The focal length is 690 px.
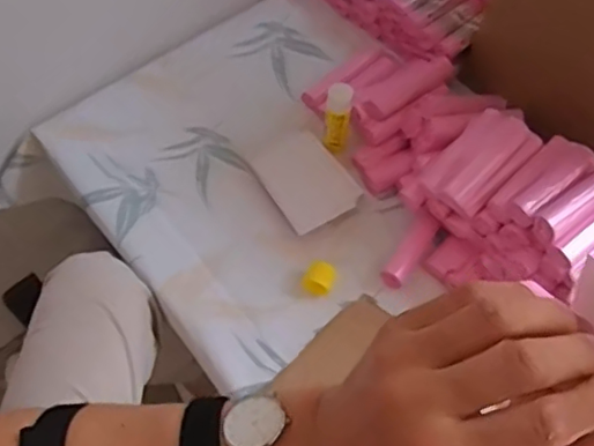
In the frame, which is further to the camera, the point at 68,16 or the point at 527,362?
the point at 68,16

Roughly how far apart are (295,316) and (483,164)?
0.256 meters

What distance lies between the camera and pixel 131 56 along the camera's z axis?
89.7cm

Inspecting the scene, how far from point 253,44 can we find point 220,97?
0.308ft

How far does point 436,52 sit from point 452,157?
17.7 centimetres

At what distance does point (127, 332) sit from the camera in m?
0.718

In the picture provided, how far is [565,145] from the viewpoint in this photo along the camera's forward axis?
29.49 inches

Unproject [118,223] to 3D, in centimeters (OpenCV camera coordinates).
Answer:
(-20.4, 0.1, 79.4)

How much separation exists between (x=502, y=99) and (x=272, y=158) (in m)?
0.286

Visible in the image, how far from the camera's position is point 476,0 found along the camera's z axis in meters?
0.885

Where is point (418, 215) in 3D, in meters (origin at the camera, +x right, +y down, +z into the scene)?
(0.142, -0.009, 0.800)

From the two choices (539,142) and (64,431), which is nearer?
(64,431)

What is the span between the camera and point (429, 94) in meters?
0.830

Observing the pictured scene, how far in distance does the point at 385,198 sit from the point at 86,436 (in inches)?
21.09

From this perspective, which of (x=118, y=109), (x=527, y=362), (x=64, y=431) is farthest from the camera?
(x=118, y=109)

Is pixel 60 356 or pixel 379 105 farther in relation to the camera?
pixel 379 105

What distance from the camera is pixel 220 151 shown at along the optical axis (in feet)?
2.783

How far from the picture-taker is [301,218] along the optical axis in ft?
2.628

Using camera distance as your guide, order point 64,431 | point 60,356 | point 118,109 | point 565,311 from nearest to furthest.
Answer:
point 565,311 < point 64,431 < point 60,356 < point 118,109

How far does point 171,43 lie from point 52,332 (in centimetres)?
42.8

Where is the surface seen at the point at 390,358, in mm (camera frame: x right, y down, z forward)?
(39, 57, 287)

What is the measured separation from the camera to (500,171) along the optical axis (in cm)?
73.9

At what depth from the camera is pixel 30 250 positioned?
3.453 feet
